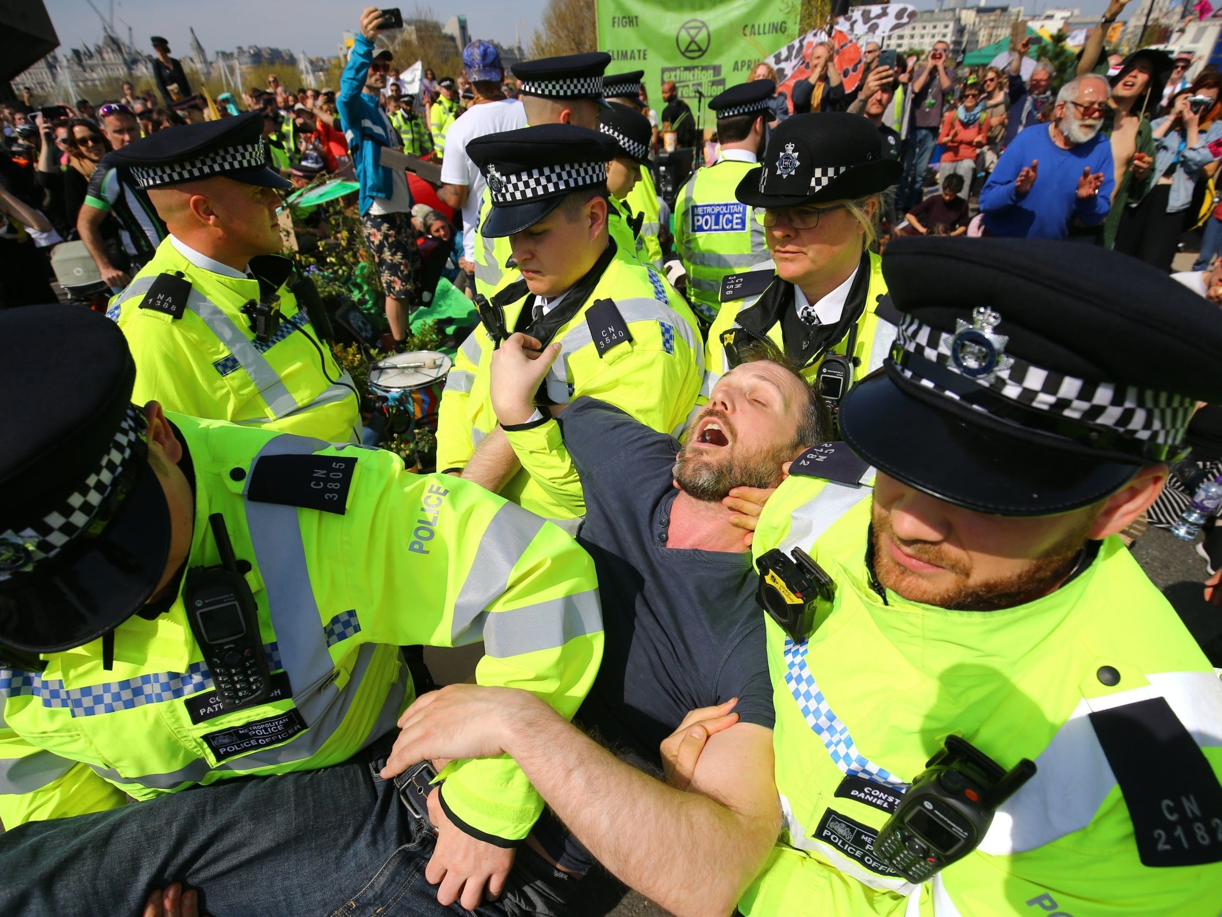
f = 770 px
The distance between the lens and the eyeglasses located at (797, 217) is 120.3 cm.
Out of the police helmet badge located at (980, 346) and the police cap located at (203, 154), closest to the camera is the police helmet badge.
The police radio located at (228, 627) is approximately 6.3 cm in width.
